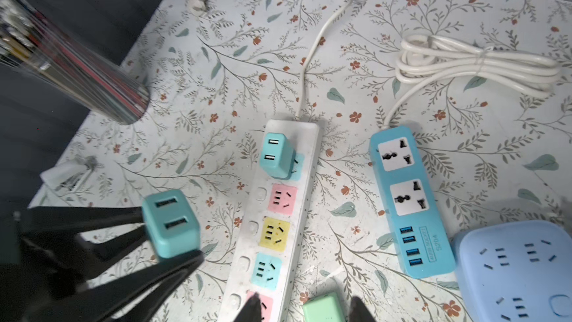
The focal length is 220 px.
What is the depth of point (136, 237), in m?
0.174
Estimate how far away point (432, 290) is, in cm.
24.7
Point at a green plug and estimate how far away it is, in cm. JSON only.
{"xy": [325, 321], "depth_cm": 24.4}
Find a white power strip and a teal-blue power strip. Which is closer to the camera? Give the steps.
White power strip: at (300, 194), depth ≈ 28.0 cm
Teal-blue power strip: at (410, 201), depth ≈ 24.6 cm
Comparison: 24.6 < 28.0
Closer: teal-blue power strip
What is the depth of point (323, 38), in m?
0.362
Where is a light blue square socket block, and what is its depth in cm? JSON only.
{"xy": [527, 283], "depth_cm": 20.6}
